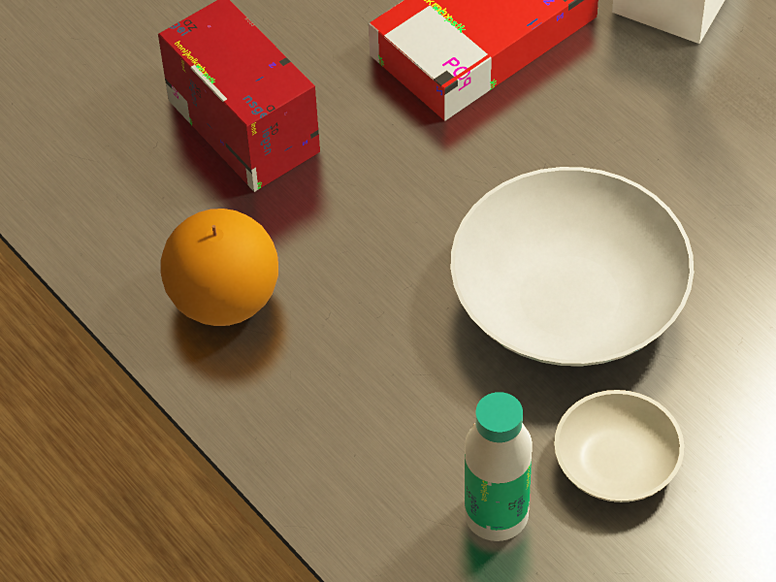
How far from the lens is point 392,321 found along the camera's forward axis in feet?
5.52

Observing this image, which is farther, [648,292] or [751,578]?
[648,292]

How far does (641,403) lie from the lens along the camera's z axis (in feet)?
5.30

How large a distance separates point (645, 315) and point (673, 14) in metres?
0.28

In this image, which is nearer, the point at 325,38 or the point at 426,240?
the point at 426,240

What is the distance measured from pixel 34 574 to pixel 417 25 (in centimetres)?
106.8

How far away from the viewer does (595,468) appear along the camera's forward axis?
5.263 ft

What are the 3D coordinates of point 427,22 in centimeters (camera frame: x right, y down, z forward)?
(3.0, -20.7, 179.7)

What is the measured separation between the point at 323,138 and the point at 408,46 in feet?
0.32

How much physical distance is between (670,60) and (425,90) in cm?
19.7

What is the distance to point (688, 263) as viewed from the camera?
1652 millimetres

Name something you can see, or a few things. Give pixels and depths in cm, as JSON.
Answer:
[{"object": "bottle", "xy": [498, 468], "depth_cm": 150.2}, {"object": "box", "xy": [240, 93], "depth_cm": 170.8}]

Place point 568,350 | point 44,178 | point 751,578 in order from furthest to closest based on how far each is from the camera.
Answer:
point 44,178 > point 568,350 > point 751,578

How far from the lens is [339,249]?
172.2 cm

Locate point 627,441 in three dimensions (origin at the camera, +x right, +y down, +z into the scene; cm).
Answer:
(16.6, 10.5, 161.6)

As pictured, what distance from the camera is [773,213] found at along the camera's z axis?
1.73 metres

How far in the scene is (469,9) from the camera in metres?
1.80

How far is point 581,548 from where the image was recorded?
1.57 metres
